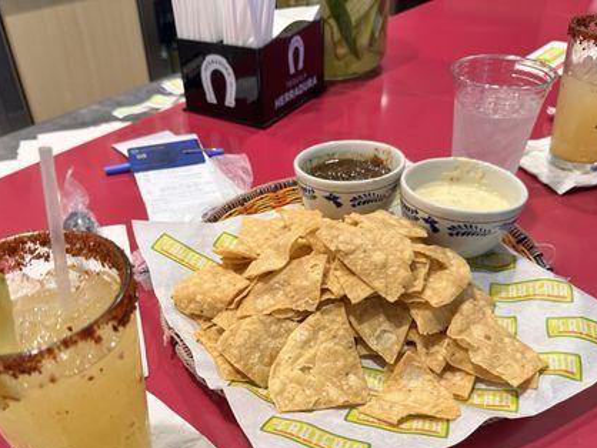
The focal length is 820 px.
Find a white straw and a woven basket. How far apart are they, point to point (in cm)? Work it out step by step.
White straw: pixel (54, 224), depth ≈ 36.4 cm
Woven basket: pixel (293, 196), depth ≈ 64.4 cm
Gap in the image plane ≈ 11.8 cm
Depth gap = 64.4 - 36.4 = 28.0 cm
Total distance = sqrt(gap in the image plane^2 + depth gap^2) = sqrt(11.8^2 + 28.0^2) = 30.4 cm
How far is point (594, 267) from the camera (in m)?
0.585
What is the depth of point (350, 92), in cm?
88.0
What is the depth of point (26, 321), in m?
0.387
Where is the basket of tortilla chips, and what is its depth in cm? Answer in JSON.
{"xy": [369, 334], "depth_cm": 49.2}
